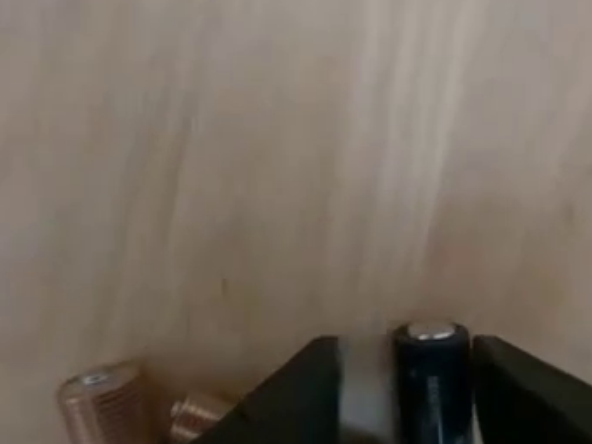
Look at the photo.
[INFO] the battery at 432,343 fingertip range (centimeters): 1.8
